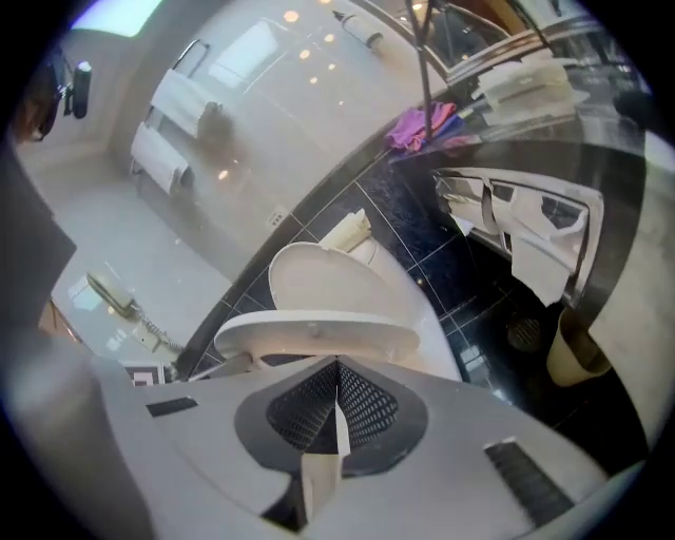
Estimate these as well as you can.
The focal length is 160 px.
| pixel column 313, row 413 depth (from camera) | 8.1 centimeters |
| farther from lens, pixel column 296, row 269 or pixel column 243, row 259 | pixel column 243, row 259 |
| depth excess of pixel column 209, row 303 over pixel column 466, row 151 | 39.7 centimeters |
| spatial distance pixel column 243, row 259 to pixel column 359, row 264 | 51.5 centimeters |
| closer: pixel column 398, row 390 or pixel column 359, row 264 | pixel column 398, row 390 |
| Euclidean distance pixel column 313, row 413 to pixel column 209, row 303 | 68.8 centimeters |
